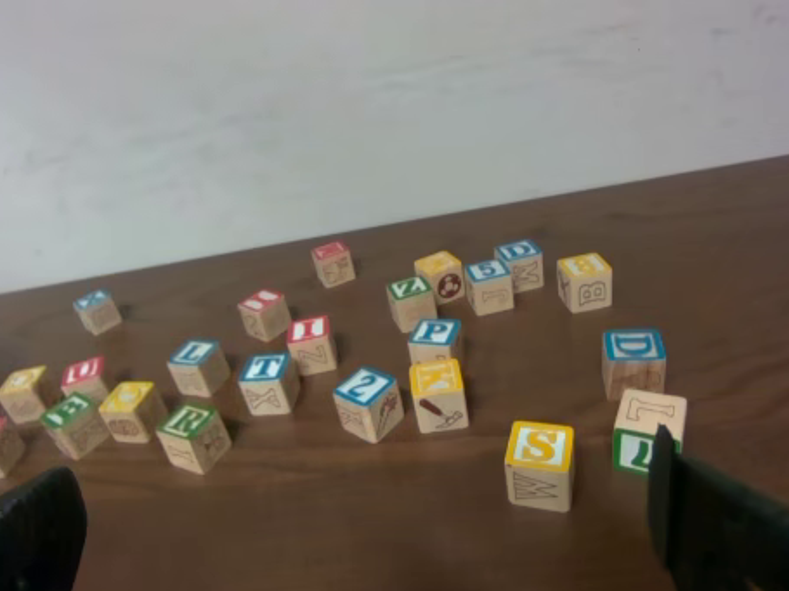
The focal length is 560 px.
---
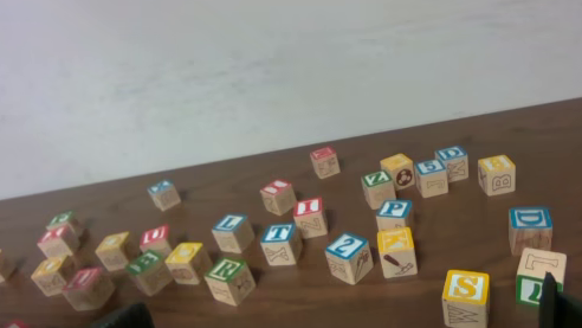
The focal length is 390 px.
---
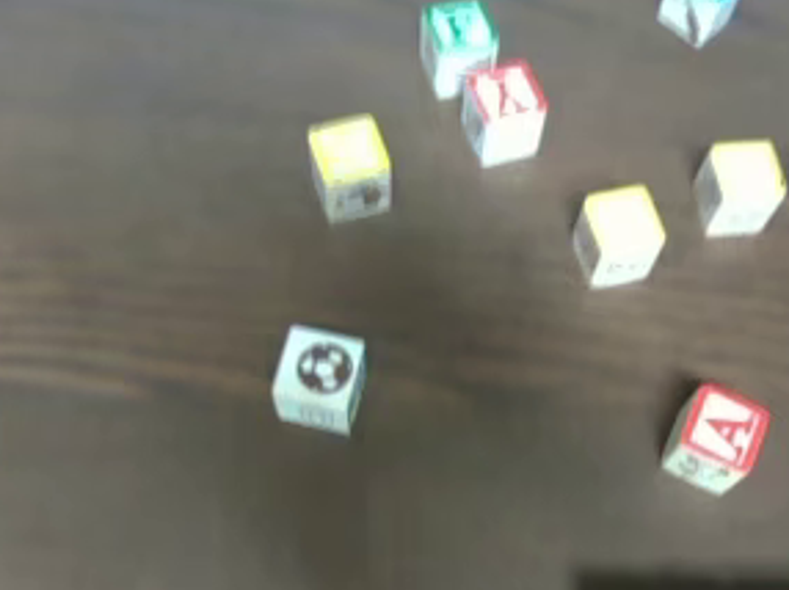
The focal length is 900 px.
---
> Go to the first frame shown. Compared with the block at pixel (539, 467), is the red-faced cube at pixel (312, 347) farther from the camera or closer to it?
Farther
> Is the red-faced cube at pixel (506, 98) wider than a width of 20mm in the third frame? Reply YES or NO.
YES
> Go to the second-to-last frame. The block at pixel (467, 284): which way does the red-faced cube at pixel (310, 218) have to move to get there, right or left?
Right
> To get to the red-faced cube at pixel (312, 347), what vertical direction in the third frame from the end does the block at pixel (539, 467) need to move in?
Up
